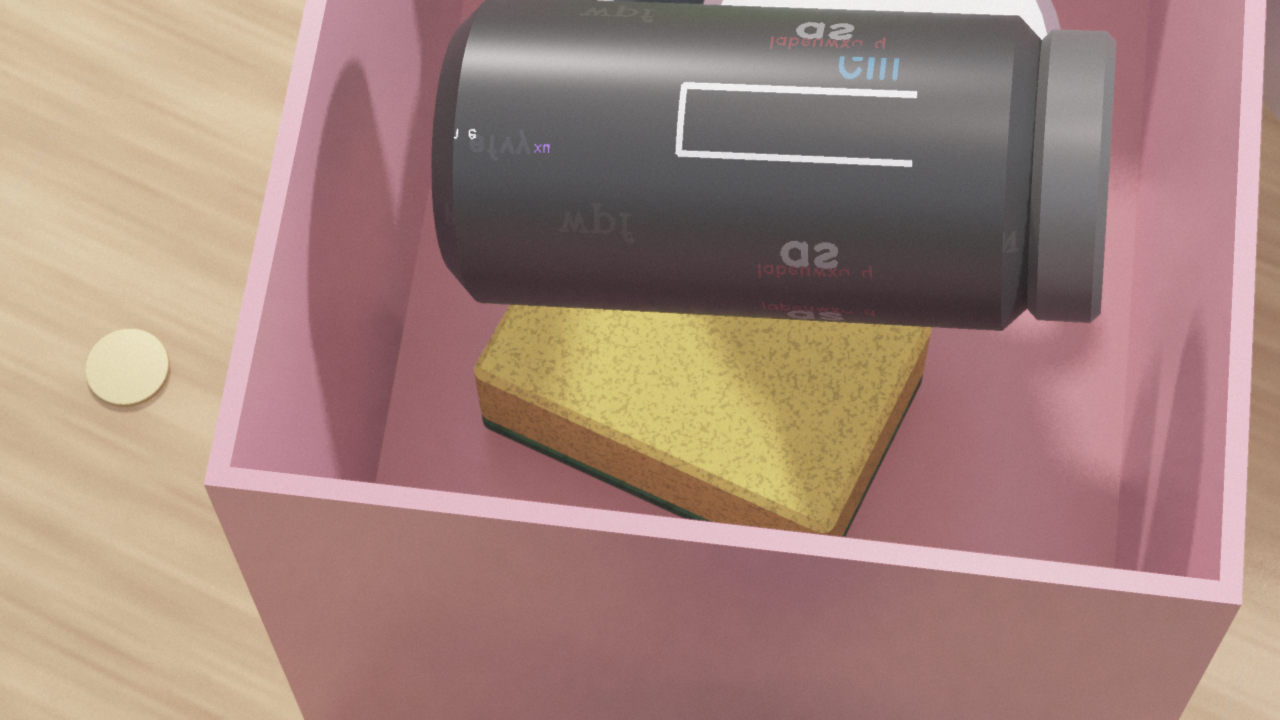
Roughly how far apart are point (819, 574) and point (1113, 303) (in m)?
0.225

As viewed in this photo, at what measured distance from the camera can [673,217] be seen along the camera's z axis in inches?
21.68

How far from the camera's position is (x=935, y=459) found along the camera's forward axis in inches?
27.96

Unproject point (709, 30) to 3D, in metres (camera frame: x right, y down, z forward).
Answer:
(0.014, -0.067, 0.558)

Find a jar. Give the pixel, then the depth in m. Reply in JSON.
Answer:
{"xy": [774, 162], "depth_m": 0.544}

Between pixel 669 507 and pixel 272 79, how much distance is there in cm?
17.4

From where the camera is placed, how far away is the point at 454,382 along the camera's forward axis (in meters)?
0.721

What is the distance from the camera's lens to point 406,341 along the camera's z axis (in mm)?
727

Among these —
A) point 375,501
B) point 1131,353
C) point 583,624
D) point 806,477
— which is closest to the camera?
point 375,501

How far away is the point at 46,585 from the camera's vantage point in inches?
27.66

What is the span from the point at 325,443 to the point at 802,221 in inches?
5.65

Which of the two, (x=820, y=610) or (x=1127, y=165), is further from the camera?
(x=1127, y=165)

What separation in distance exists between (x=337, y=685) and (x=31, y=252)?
17.6 centimetres

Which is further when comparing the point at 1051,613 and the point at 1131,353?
the point at 1131,353

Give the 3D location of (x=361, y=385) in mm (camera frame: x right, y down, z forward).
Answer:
(-69, 6, 672)

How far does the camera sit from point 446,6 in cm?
74.0

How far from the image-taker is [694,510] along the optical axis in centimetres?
69.0

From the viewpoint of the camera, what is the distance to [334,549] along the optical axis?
554mm
